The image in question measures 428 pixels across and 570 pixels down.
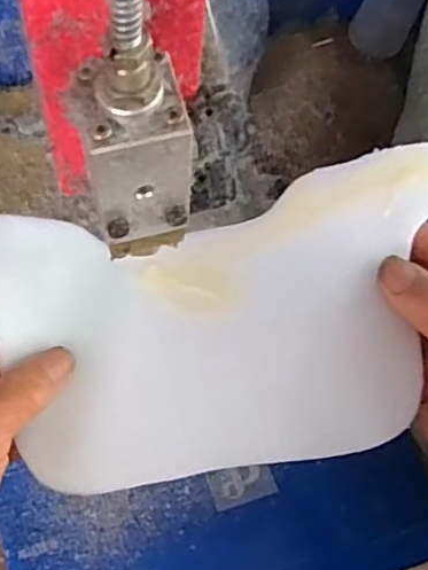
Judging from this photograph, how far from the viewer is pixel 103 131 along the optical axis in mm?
217

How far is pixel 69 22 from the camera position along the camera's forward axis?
21.2cm

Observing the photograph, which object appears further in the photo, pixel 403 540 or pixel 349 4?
pixel 349 4

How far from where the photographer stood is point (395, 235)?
33.0 cm

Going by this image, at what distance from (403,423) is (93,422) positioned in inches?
5.58

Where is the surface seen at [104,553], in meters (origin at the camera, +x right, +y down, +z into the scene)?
(-0.075, 0.185, 0.449)

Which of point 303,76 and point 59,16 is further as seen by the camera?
point 303,76

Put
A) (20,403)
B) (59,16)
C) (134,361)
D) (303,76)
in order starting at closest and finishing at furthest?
(59,16) < (20,403) < (134,361) < (303,76)

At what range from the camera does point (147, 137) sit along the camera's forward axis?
22.2 centimetres

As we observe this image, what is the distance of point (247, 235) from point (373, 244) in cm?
5.9

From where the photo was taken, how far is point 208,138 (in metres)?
0.26

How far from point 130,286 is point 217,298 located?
0.139 ft

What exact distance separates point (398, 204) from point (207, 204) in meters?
0.10

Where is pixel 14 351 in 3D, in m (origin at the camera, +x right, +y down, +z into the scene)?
(-0.095, 0.031, 0.313)

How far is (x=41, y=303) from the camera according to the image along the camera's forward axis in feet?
1.04

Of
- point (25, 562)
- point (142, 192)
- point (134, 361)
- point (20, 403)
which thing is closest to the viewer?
point (142, 192)

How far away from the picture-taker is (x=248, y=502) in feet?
1.55

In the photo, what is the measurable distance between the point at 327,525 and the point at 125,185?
330mm

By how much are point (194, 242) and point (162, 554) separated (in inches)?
9.57

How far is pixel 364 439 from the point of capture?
0.31m

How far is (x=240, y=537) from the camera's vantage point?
465 mm

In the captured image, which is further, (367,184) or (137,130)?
(367,184)

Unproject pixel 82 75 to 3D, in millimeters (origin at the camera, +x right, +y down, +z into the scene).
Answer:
(-44, -69, 226)
